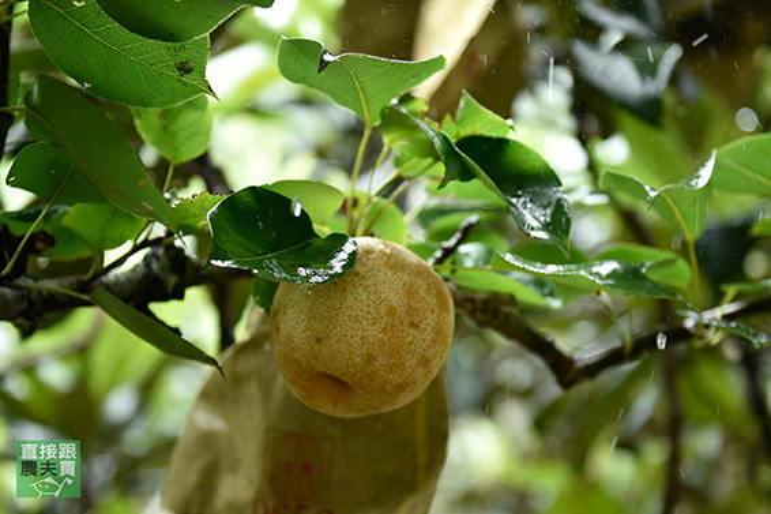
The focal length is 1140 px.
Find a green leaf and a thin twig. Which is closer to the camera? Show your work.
Green leaf: at (595, 276), depth ≈ 55.5 cm
Thin twig: at (454, 240), depth ≈ 64.9 cm
Depths: 55.5 < 64.9
Answer: green leaf
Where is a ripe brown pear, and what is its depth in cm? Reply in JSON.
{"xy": [364, 333], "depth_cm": 52.8}
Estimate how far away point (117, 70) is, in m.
0.523
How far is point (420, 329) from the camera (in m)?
0.538
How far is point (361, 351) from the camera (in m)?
0.528
